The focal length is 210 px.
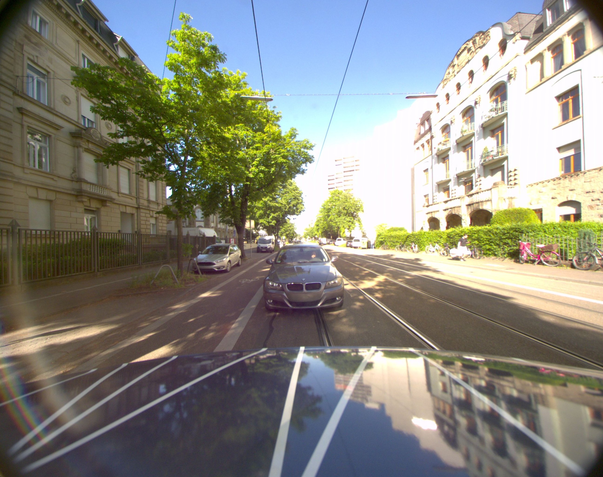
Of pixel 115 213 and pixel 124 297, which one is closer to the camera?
pixel 124 297

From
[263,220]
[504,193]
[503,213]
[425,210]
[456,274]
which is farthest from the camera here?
[263,220]

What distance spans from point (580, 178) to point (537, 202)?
2584 millimetres

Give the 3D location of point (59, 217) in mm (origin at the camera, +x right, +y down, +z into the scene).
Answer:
(-14839, -1406, 12920)

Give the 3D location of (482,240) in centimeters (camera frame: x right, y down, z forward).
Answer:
(1107, -5, 1302)

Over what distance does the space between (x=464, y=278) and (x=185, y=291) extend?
10.5m

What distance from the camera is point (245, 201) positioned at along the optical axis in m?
16.1

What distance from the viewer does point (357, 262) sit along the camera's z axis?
14.7 m

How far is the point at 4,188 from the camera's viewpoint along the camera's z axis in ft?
34.0

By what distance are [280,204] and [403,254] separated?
789 inches

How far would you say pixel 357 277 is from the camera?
29.2ft

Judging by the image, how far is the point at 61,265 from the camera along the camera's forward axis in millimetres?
7995

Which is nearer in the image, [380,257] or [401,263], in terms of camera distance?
[401,263]

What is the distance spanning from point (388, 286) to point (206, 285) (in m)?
6.80

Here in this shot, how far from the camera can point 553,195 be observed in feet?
47.3

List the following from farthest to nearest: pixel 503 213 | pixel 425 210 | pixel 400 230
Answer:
pixel 400 230 > pixel 425 210 > pixel 503 213

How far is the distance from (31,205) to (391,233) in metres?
30.0

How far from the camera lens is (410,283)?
7785mm

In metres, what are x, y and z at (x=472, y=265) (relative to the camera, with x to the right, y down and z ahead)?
(9.32, 1.37, 11.64)

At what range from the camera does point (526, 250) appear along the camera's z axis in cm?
1033

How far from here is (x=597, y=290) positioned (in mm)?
6369

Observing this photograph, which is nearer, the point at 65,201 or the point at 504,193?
the point at 65,201

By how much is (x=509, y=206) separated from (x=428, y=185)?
12.9 metres
